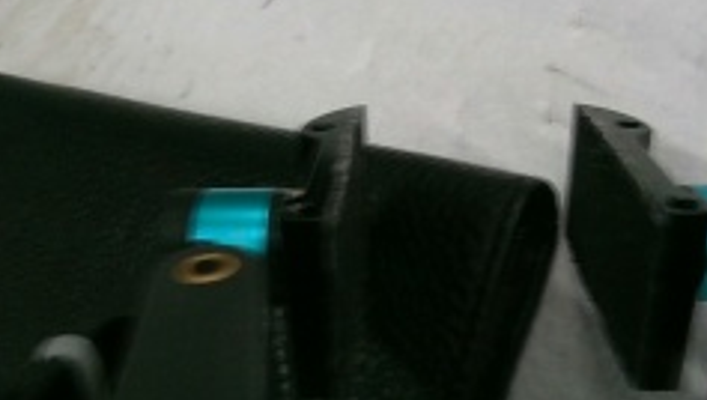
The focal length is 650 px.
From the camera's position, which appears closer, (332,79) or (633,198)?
(633,198)

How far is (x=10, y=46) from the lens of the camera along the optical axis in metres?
0.24

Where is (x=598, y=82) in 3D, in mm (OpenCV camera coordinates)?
(45, -22, 116)

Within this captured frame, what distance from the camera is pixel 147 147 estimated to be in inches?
5.51

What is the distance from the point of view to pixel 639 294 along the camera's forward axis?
0.08 m

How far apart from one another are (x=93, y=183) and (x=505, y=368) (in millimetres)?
93

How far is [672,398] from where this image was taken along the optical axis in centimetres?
9.0

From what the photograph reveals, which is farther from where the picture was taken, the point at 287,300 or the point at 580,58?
the point at 580,58

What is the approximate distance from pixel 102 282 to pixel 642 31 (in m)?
0.11

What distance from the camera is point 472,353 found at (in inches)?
3.50

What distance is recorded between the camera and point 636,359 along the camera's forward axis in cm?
7.9

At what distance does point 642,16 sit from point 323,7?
7.8cm

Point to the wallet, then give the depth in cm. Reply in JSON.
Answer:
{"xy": [88, 210], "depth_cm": 13.8}

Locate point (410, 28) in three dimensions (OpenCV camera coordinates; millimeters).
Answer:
(13, -39, 145)

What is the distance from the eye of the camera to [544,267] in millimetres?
96

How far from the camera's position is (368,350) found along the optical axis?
0.09m

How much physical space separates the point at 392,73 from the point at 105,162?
6.4cm

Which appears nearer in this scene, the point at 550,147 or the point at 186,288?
the point at 186,288
